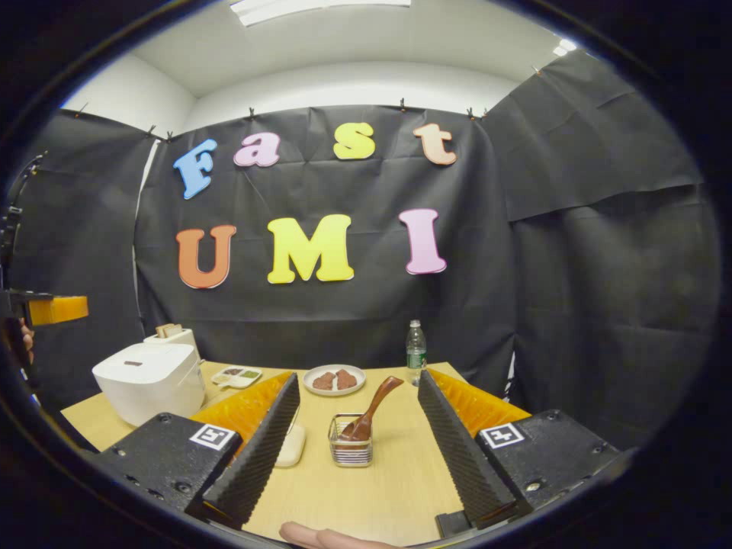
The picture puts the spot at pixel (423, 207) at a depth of 95 centimetres.
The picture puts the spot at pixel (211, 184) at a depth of 86 centimetres.
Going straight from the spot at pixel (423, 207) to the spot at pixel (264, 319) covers 82 centimetres.
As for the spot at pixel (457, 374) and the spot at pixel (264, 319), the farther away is the spot at pixel (264, 319).
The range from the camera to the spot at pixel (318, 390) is 60 centimetres.
